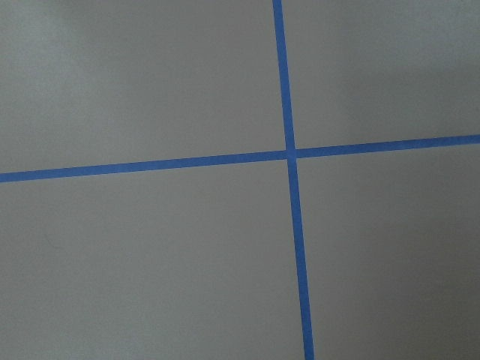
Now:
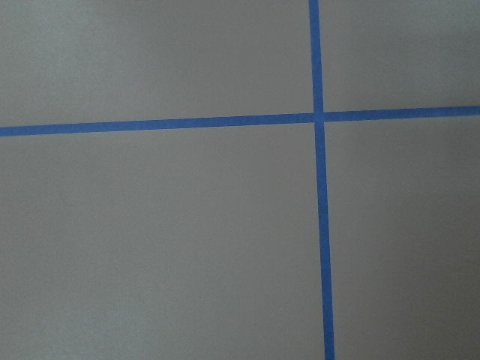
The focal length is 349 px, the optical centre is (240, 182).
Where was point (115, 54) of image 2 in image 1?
[96, 101]
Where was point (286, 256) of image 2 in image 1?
[265, 288]
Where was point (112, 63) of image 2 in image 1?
[93, 110]
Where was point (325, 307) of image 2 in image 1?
[305, 335]
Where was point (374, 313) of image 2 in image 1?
[352, 340]
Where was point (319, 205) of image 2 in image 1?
[295, 237]
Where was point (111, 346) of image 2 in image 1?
out of view
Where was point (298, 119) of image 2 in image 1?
[271, 157]
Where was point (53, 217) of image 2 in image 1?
[41, 259]
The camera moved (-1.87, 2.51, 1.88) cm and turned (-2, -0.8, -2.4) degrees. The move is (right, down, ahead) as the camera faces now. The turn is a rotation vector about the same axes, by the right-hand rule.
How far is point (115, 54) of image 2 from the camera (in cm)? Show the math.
Match in image 1: (96, 101)
Lens distortion: small
Without the rotation = (96, 101) rotated by (2, 0.8, 2.4) degrees = (104, 83)
Parallax in y = 83 − 54 = 29 px
Pixels from centre = 83 − 182 = -99 px
Depth = (focal length × move down − pixels from centre × move ahead) ÷ parallax = (349 × 2.51 − (-99) × 1.88) ÷ 29 = (875.99 − (-186.12)) ÷ 29 = 1062.11 ÷ 29 = 36.6 cm
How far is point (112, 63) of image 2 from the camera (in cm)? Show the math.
Match in image 1: (93, 110)
Lens distortion: small
Without the rotation = (93, 110) rotated by (2, 0.8, 2.4) degrees = (101, 92)
Parallax in y = 92 − 63 = 29 px
Pixels from centre = 92 − 182 = -90 px
Depth = (focal length × move down − pixels from centre × move ahead) ÷ parallax = (349 × 2.51 − (-90) × 1.88) ÷ 29 = (875.99 − (-169.2)) ÷ 29 = 1045.19 ÷ 29 = 36.0 cm
